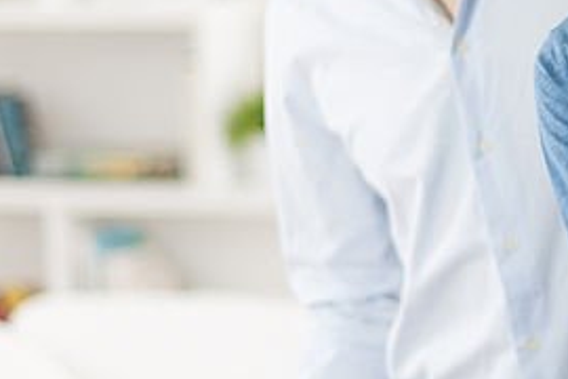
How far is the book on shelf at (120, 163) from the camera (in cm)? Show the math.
Edge pixels: (37, 162), (184, 168)
Physical size ≈ 38.0 cm
Apparent size = √((184 − 37)² + (168 − 162)²) = 147 px
Focal length ≈ 2390 px
Depth = focal length × physical size ÷ apparent size = 2390 × 38.0 ÷ 147 = 617.8 cm
